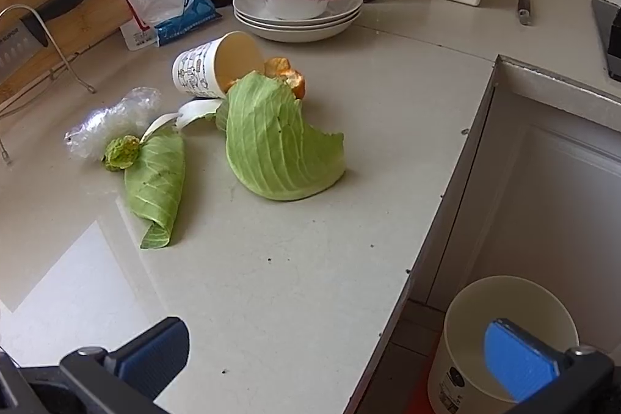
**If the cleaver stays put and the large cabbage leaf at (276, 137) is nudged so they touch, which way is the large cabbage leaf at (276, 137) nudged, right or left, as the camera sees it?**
left

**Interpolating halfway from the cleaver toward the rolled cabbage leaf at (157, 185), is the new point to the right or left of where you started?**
right

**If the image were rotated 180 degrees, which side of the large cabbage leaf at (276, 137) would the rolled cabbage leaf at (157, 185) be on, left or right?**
right

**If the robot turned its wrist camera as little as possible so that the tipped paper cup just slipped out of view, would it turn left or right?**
right

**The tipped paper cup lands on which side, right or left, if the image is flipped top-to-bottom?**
left

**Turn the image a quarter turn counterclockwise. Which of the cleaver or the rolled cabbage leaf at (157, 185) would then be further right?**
the rolled cabbage leaf

